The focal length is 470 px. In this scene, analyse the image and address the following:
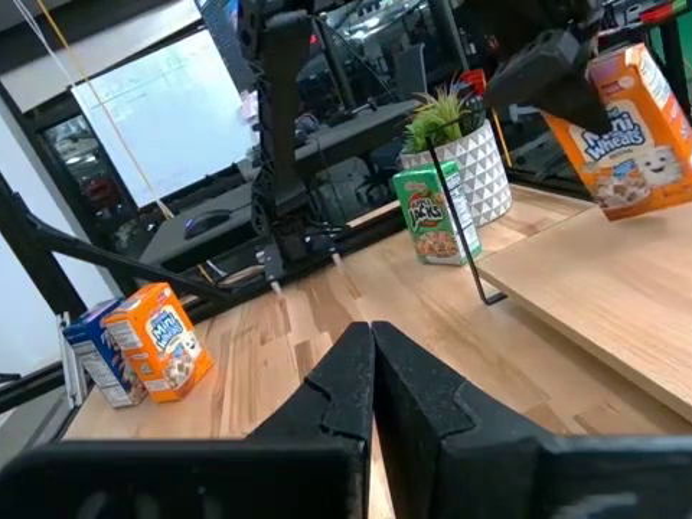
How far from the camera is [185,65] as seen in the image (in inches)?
107.33

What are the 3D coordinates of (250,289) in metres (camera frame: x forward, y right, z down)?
(0.773, -0.159, 0.049)

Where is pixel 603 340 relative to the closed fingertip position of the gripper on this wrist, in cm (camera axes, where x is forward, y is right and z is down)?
(18.7, 15.4, 3.2)

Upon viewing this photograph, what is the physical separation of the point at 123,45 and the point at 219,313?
2.588 meters

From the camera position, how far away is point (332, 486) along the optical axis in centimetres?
3.5

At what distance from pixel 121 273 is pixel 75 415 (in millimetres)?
231

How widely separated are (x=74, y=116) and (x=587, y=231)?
297.9 cm

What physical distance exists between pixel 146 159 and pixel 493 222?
8.497ft

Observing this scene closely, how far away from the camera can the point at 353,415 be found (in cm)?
6.3

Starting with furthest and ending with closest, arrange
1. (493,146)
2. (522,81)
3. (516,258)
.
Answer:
(493,146) > (516,258) > (522,81)

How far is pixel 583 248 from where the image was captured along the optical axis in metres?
0.406

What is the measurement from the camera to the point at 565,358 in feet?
1.194

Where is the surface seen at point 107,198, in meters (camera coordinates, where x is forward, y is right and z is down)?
(2.772, -1.444, -0.370)

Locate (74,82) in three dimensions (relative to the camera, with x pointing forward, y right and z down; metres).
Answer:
(2.656, -1.584, -1.028)

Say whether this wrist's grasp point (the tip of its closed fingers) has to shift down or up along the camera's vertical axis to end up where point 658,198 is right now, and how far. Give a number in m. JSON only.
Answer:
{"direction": "up", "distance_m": 0.069}

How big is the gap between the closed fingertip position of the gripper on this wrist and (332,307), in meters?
0.509

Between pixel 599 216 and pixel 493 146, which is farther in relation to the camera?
pixel 493 146

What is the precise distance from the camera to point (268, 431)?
0.195 feet

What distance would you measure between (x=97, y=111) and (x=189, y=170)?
61.2 centimetres

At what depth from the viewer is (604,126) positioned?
0.363m

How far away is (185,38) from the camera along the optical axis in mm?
2695

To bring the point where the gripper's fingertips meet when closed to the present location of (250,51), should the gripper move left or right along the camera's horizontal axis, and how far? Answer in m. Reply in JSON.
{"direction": "left", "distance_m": 0.116}

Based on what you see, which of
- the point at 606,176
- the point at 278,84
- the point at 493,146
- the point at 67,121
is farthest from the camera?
the point at 67,121

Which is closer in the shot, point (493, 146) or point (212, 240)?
point (493, 146)

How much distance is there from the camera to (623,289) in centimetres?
33.5

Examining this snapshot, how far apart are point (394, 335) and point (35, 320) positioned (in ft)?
10.750
